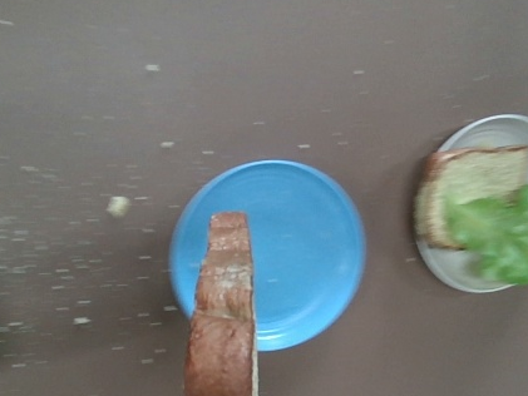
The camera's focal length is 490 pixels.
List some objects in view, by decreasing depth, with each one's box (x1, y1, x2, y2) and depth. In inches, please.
- blue plate: [169, 160, 365, 351], 20.2 in
- bread crumb: [107, 197, 130, 218], 18.4 in

